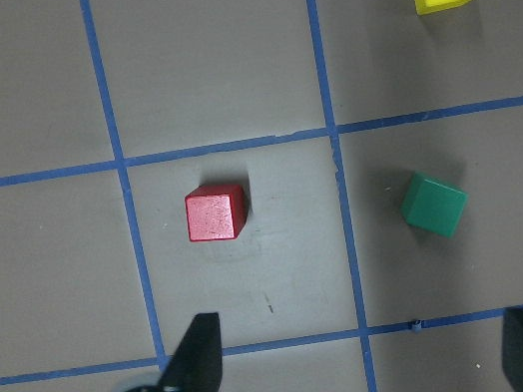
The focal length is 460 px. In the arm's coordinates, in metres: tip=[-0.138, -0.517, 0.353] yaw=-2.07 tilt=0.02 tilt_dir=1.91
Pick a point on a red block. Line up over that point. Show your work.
Red block: at (216, 211)
Spot straight below the gripper: (338, 166)
Gap right in the image ≈ -0.125 m
Gap up in the image ≈ -0.036 m
Image right, in the arm's axes = (cos(yaw), sin(yaw)) = (cos(-2.07), sin(-2.07)) = (-0.479, -0.878)
Image up, in the arm's axes = (-sin(yaw), cos(yaw)) = (0.878, -0.479)
Move = gap right × image right + gap up × image up = -0.125 × (-0.479, -0.878) + (-0.036) × (0.878, -0.479) = (0.028, 0.127) m
Goal = tip + move = (-0.138, -0.517) + (0.028, 0.127) = (-0.110, -0.390) m
Length of the move = √(0.028² + 0.127²) = 0.130 m
Lined up before the move (within 0.02 m)? 0.130 ≥ 0.02, so no
